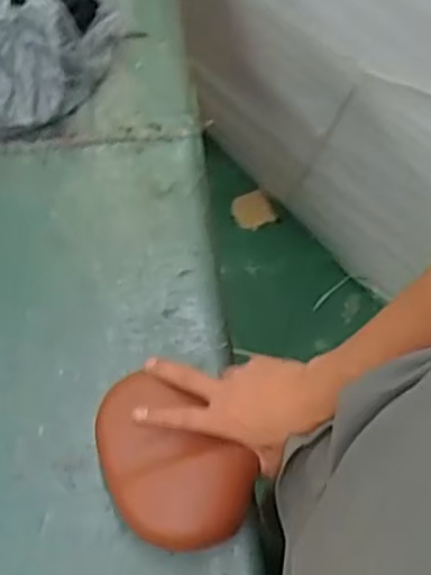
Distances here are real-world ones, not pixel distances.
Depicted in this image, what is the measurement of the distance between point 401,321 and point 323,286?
107.9cm

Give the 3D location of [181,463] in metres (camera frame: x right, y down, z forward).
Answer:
(-0.033, 0.169, 0.683)

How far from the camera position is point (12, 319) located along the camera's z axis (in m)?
0.83

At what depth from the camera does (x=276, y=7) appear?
1.25 meters

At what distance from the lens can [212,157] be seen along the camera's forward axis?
5.819 ft

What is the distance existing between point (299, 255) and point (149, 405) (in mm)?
982

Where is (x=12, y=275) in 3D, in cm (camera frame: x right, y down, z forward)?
(-24.1, -1.4, 85.2)

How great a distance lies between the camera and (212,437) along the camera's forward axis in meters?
0.69

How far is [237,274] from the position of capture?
160.5 cm

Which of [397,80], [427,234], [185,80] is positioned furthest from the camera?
[427,234]

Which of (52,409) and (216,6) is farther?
(216,6)

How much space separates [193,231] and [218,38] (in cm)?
67.0

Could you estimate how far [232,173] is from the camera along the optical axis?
1774 millimetres

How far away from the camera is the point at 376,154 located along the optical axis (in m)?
1.32

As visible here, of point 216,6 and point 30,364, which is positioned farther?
point 216,6

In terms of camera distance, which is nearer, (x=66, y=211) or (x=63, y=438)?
(x=63, y=438)

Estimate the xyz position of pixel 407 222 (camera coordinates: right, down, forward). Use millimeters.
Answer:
(350, -115, 1364)

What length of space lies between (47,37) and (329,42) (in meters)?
0.52

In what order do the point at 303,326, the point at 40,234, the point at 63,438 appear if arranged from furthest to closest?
the point at 303,326 > the point at 40,234 > the point at 63,438

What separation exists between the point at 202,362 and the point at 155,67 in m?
0.41

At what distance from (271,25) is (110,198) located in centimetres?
56.2

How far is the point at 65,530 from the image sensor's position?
2.457 ft

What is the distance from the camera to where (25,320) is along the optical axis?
83.1 centimetres
